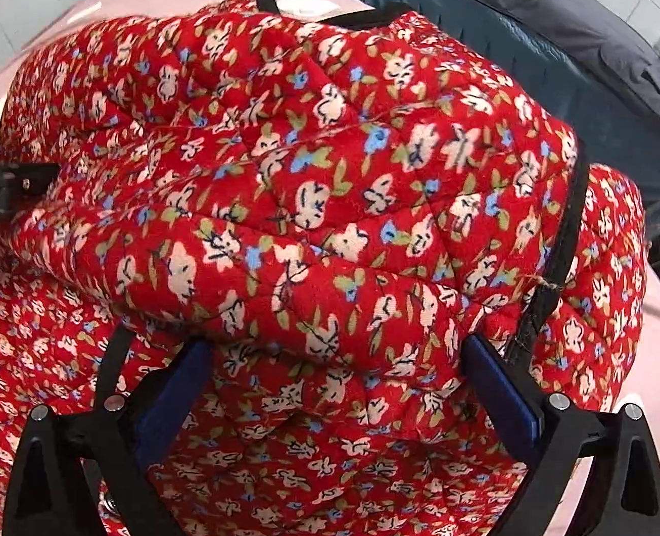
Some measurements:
Let me check the distance from the point at pixel (x=312, y=183) to the spot at (x=468, y=200). Round it. Answer: Roughly 5 centimetres
How do the point at pixel (x=312, y=183) and the spot at (x=523, y=329) compare, which is closer to the camera? Answer: The point at pixel (x=312, y=183)
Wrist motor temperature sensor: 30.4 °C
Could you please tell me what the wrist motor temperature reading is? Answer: The wrist motor temperature reading is 30.4 °C.
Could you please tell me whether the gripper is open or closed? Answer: The gripper is open.
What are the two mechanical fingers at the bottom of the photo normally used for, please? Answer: They are normally used for grasping and holding objects.
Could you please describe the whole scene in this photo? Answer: A quilted red fabric item with a pattern of white flowers, blue blossoms and green leaves, trimmed in black, fills most of the view. The two black and blue fingers of a gripper reach in from the bottom, one on the left and one on the right. Dark material and some pale tiles can be seen behind the fabric near the top.
